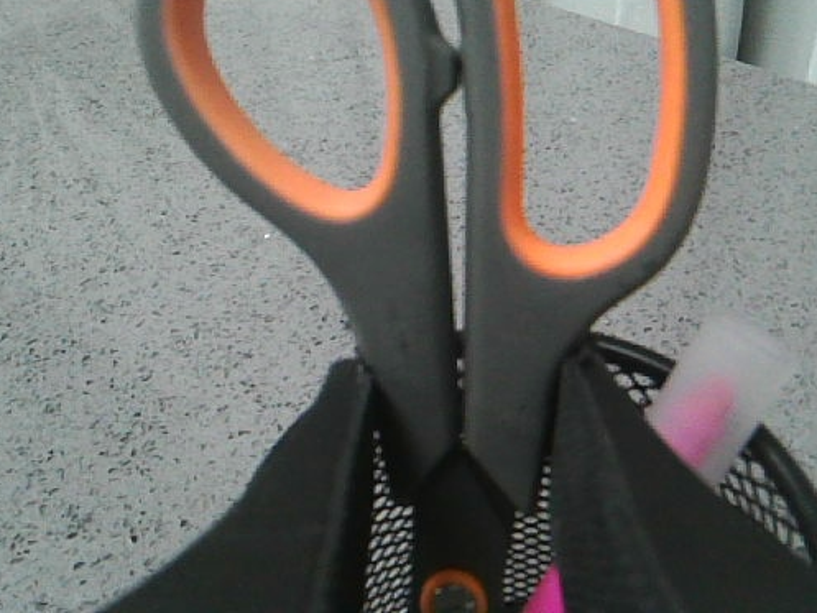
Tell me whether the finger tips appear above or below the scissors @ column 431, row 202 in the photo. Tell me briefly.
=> In the photo, the finger tips are below the scissors @ column 431, row 202.
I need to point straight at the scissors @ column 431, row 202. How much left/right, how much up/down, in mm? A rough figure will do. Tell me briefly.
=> Approximately 5 mm to the left and 39 mm up.
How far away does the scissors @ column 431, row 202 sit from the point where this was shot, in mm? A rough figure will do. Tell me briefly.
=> It's 92 mm away.
